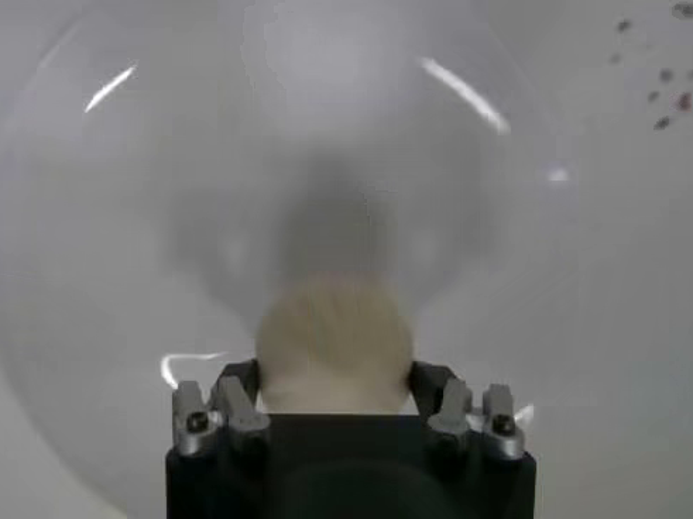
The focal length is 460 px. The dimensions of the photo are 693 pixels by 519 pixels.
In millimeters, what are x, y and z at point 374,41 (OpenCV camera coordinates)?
(16, -125, 267)

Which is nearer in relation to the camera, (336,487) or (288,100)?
(336,487)

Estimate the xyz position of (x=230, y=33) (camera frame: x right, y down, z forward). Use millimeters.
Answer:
(-65, -127, 254)

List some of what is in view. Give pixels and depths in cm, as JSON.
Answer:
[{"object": "bun", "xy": [333, 343], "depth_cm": 21.5}, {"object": "plate", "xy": [140, 212], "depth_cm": 25.4}]

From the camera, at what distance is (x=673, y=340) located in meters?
0.30

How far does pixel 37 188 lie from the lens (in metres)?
0.24

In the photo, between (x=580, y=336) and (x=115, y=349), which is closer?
(x=115, y=349)

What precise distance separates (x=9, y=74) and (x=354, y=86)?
0.19 meters

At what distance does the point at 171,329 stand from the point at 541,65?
0.883 feet

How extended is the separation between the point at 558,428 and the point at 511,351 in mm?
58

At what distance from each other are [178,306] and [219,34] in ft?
0.51

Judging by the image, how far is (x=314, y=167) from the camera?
268 mm

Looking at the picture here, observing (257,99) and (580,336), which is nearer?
(257,99)

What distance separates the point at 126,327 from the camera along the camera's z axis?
25.5 cm

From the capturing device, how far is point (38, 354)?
0.25 metres

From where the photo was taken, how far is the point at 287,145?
0.869 feet

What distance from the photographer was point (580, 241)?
29.2 centimetres

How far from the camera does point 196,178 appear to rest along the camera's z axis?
258 millimetres
